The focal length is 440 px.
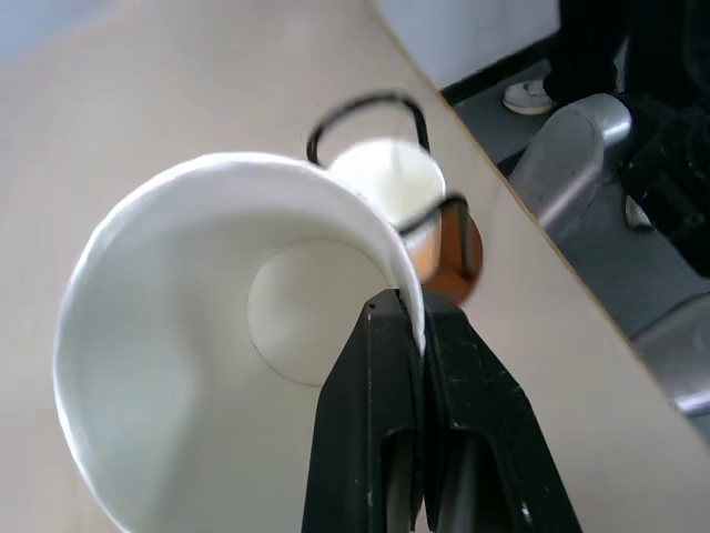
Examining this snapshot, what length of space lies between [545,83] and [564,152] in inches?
34.27

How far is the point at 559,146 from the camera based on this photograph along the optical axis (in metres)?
0.444

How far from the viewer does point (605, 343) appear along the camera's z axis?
0.900ft

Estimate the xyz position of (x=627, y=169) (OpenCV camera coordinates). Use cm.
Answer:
(25.1, -9.1, 39.8)

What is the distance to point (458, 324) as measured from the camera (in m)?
0.072

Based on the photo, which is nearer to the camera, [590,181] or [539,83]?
[590,181]

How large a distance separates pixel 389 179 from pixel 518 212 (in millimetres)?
121

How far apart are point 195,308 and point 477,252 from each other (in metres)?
0.228

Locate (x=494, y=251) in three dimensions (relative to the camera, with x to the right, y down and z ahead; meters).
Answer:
(0.100, -0.012, 0.313)

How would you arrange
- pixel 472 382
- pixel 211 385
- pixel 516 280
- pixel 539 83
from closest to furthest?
pixel 472 382 < pixel 211 385 < pixel 516 280 < pixel 539 83

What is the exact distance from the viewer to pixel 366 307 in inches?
3.06

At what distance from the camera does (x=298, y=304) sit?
0.475ft

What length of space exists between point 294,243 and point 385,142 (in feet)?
0.452

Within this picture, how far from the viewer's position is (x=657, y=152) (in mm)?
367

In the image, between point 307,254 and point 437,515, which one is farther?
point 307,254

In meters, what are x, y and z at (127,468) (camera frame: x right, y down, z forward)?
(-0.043, 0.038, 0.082)

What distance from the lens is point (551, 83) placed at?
1137mm

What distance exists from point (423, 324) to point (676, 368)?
45.8cm

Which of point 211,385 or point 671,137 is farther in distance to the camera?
point 671,137

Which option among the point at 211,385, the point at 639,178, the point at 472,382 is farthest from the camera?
the point at 639,178

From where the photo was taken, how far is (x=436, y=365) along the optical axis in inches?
2.61

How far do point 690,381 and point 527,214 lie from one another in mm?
254

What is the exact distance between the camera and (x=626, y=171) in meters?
0.400
